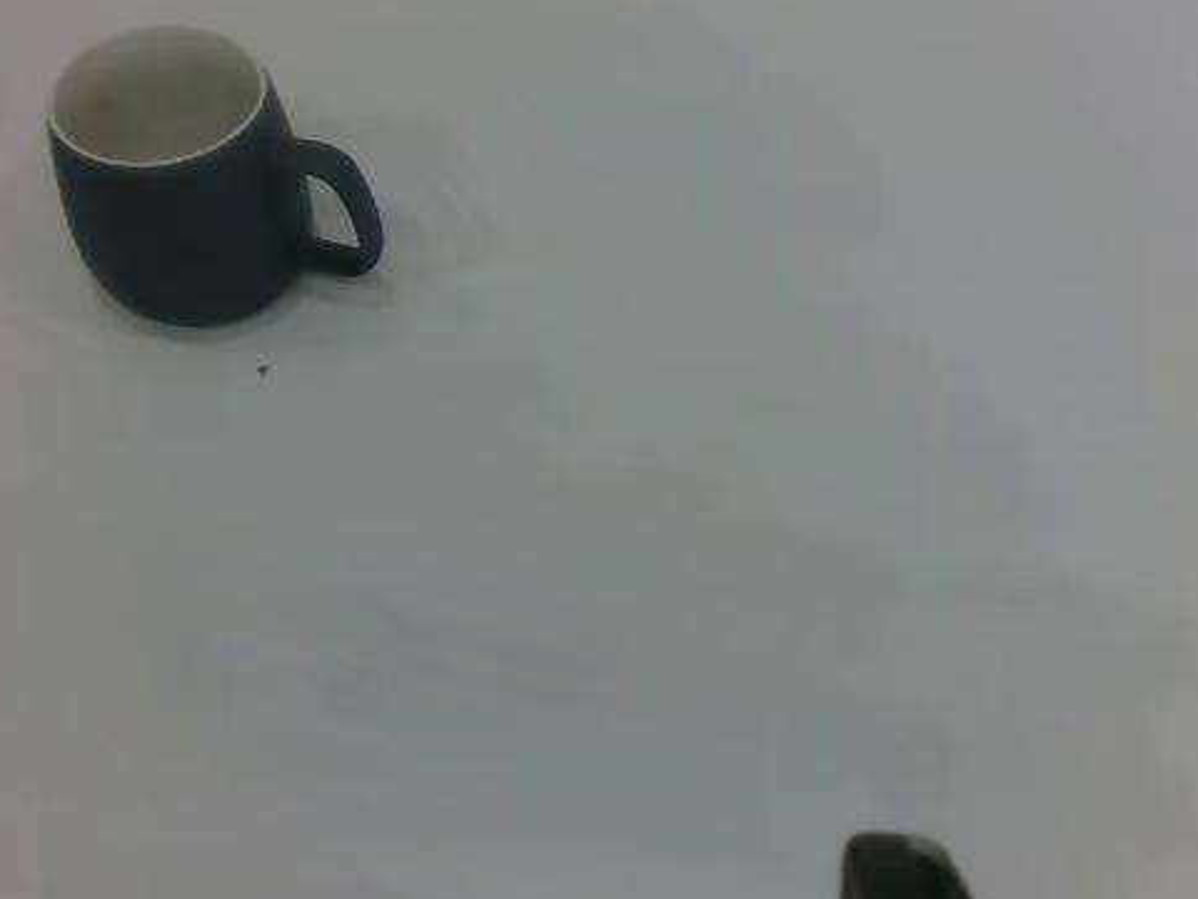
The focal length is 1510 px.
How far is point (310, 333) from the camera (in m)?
0.60
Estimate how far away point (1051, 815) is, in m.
0.48
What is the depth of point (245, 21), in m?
0.69
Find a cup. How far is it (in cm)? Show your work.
Pixel: (180, 156)
Endpoints: (155, 28), (256, 310)
Span in pixels = √((256 - 155)² + (310 - 28)²) = 300 px
True span ≈ 10.8 cm
Distance from the camera = focal length × true span / span in pixels = 1510 × 10.8 / 300 = 54.4 cm
